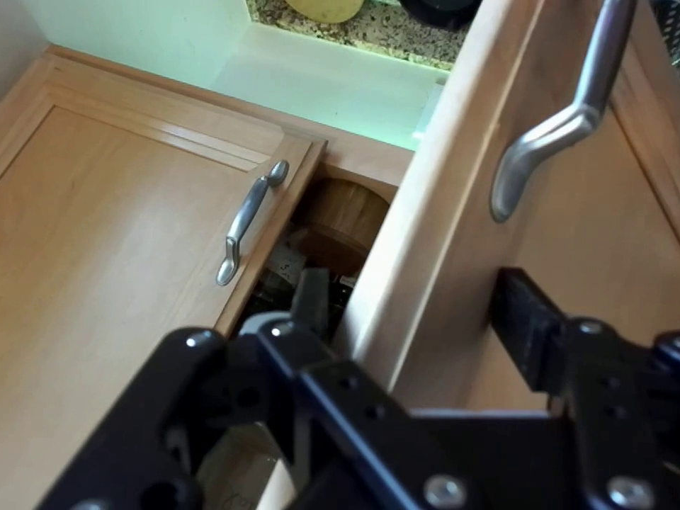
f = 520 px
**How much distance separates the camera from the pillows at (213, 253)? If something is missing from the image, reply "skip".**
skip

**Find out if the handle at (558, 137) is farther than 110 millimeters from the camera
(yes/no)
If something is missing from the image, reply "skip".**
Yes.

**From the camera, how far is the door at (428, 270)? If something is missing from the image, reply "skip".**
144 millimeters.

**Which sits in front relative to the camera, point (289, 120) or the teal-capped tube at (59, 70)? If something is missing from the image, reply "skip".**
skip

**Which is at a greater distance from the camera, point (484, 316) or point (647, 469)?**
Point (484, 316).

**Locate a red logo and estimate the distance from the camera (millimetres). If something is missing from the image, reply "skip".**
skip

